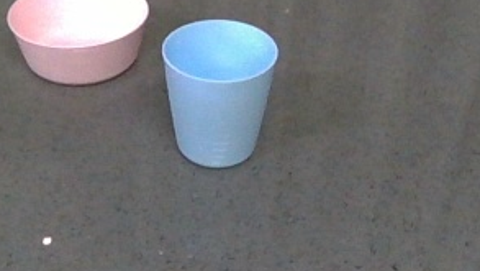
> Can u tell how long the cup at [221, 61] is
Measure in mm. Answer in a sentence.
The estimate for the length of the cup at [221, 61] is 103 mm.
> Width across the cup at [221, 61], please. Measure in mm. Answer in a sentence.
The span of the cup at [221, 61] from edge to edge is 64 mm.
